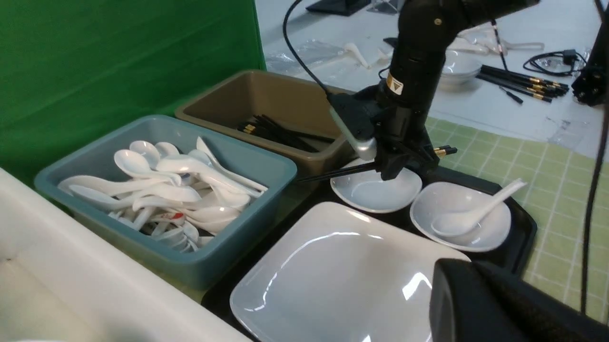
Which is nearer to us in this shot, the spot at x=102, y=232 or the chopsticks seen at x=333, y=173?
(A) the chopsticks seen at x=333, y=173
(B) the spot at x=102, y=232
B
Depth order question: does the spot at x=453, y=267 come after the spot at x=401, y=69 going away from the camera?
(A) No
(B) Yes
A
Report the point-to-point distance between the spot at x=208, y=290 and the chopsticks seen at x=333, y=173.
(A) 5.8 centimeters
(B) 9.5 centimeters
(C) 25.1 centimeters
(D) 15.4 centimeters
C
Is the spot at x=66, y=281 nearer than 70 centimeters to the camera or not?
(A) Yes
(B) No
A
